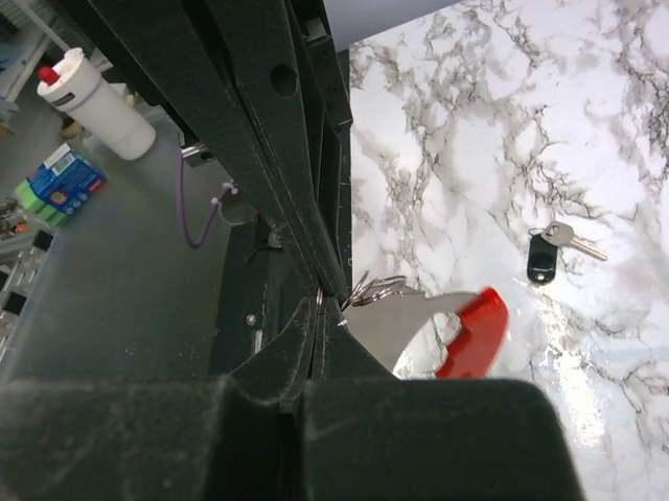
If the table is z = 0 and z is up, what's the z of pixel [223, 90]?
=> roughly 28.7 cm
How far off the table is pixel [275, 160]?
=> roughly 26.4 cm
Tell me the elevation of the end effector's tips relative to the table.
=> roughly 22.3 cm
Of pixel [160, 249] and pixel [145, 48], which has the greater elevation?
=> pixel [145, 48]
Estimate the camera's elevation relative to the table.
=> roughly 34.7 cm
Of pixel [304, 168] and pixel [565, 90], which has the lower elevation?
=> pixel [565, 90]
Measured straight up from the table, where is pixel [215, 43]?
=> roughly 29.6 cm
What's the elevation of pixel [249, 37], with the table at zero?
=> roughly 29.5 cm
